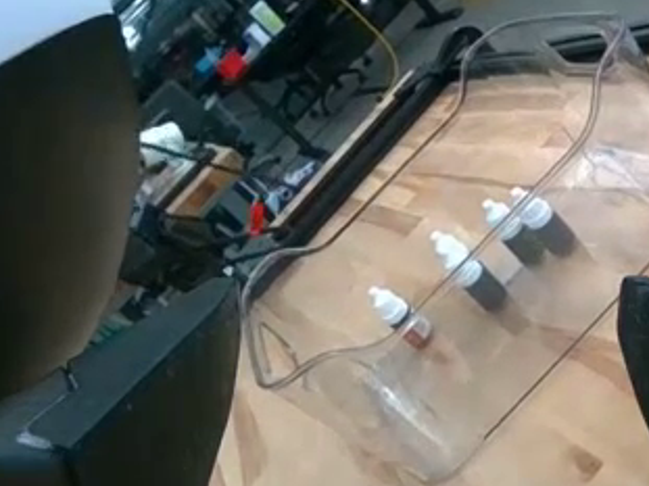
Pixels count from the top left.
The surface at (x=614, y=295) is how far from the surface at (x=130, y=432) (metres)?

0.33 m

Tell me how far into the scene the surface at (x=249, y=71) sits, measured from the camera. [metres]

4.20 m

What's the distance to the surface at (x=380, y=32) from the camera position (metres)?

4.45 m

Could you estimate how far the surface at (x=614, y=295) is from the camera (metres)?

0.35 m

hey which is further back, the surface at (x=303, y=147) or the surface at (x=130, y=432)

The surface at (x=303, y=147)

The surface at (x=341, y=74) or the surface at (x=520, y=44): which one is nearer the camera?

The surface at (x=520, y=44)

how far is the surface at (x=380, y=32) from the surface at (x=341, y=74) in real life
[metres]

0.38 m

